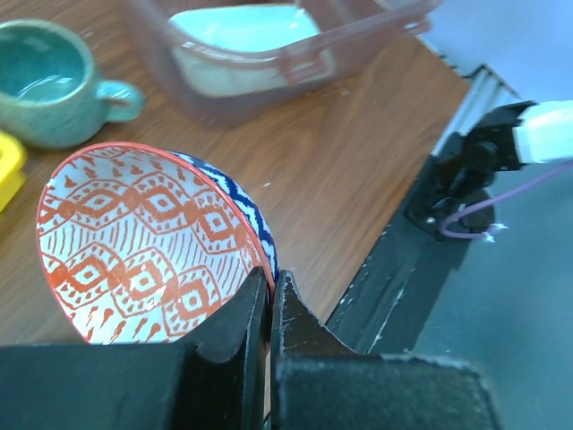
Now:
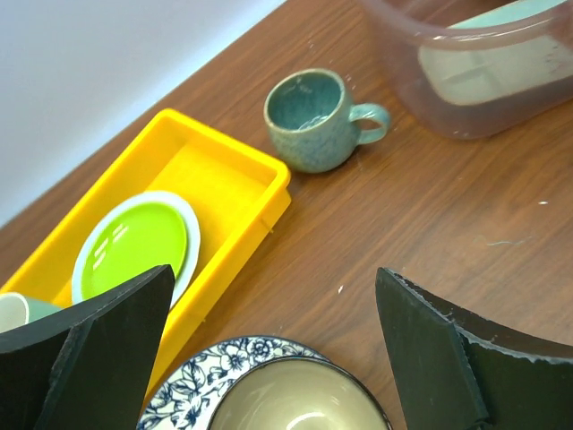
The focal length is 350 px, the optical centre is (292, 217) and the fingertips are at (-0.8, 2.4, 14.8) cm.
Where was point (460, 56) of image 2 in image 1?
[209, 63]
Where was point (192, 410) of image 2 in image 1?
out of view
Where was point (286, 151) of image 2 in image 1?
[15, 123]
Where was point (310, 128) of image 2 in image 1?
[50, 102]
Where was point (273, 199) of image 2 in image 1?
[2, 184]
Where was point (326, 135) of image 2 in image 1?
[71, 112]
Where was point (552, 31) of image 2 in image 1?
[275, 67]
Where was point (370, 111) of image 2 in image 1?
[122, 90]
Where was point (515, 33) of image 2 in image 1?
[251, 62]
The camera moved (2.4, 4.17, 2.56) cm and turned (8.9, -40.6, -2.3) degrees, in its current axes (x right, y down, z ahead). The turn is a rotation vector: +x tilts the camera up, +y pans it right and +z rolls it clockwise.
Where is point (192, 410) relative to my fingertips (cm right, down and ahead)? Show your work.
Match in image 1: out of view, so can't triangulate
Depth by eye ≈ 30.4 cm
Right of the camera ≈ -8.8 cm
Down from the camera ≈ 16.9 cm
Offset = (right, down, depth) − fingertips = (-8.8, 16.9, 30.4) − (-0.8, 2.4, 14.8) = (-8.0, 14.5, 15.6) cm
If I closed now, would that point be between the fingertips? no
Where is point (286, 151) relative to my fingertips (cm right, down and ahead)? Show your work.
Match in image 1: (15, 123)
Lens distortion: small
Corrected for the turn = (15, 123) rotated by (-8.9, 40.6, 2.3) degrees = (310, 191)
Parallax in y = 191 − 151 = 40 px
Pixels from centre = 191 − 217 = -26 px
Depth = (focal length × move down − pixels from centre × move ahead) ÷ parallax = (350 × 4.17 − (-26) × 2.56) ÷ 40 = (1459.5 − (-66.56)) ÷ 40 = 1526.06 ÷ 40 = 38.2 cm
Right of the camera = (x − centre x) × depth ÷ focal length = (286 − 292) × 38.2 ÷ 350 = -0.7 cm
Down from the camera = (y − centre y) × depth ÷ focal length = (151 − 217) × 38.2 ÷ 350 = -7.2 cm
Offset = (right, down, depth) − fingertips = (-0.7, -7.2, 38.2) − (-0.8, 2.4, 14.8) = (0.1, -9.6, 23.4) cm
If I closed now, would that point be between the fingertips? no
